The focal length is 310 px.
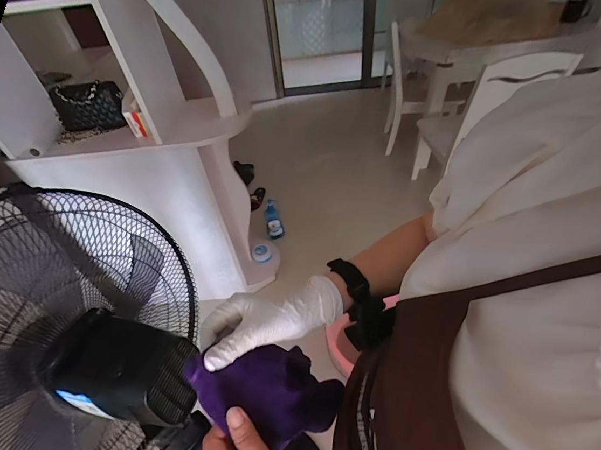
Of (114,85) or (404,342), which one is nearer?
(404,342)

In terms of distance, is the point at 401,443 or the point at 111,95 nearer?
the point at 401,443

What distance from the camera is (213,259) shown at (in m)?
1.400

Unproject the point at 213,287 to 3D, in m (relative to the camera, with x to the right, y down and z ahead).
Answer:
(-0.419, 0.303, 1.488)

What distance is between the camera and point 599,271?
0.152 meters

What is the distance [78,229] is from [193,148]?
0.567m

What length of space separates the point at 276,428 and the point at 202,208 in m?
1.021

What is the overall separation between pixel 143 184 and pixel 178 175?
0.408ft

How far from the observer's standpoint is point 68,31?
80.23 inches

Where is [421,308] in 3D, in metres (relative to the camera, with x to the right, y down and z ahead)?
(0.096, 0.067, 0.245)

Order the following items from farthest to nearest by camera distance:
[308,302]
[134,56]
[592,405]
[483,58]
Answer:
[483,58] > [134,56] > [308,302] > [592,405]

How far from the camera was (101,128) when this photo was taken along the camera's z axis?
114.9 centimetres

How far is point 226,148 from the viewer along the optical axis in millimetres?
1263

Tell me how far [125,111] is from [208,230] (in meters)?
0.518

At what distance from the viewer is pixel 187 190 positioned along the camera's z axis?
114.8 cm

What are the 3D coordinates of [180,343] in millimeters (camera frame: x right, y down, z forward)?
(-150, 149, 387)

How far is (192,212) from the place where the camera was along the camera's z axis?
1217 mm

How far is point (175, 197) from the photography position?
1.155 m

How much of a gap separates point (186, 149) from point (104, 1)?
0.538 m

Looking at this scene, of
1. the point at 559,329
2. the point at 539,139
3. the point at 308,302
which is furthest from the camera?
the point at 308,302

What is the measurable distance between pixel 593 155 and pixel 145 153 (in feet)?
3.587

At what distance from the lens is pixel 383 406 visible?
0.261 m

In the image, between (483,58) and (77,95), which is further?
(483,58)
